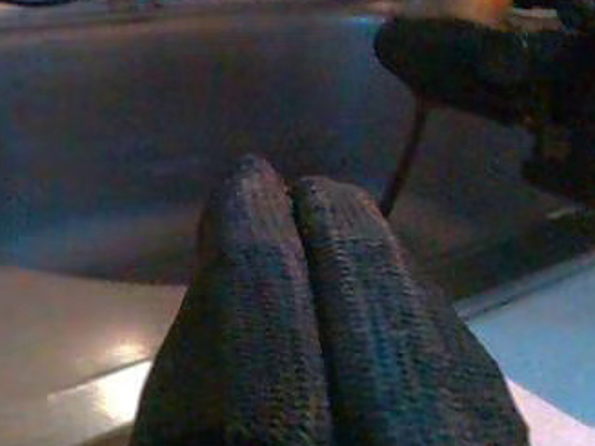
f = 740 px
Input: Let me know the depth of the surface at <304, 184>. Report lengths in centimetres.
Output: 8.9 cm
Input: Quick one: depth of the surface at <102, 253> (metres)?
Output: 0.518 m
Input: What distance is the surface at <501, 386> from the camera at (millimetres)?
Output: 68 mm
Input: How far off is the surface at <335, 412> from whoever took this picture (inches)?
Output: 2.5 in
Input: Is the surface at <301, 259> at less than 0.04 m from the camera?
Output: no
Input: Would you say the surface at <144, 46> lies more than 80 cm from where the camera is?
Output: no
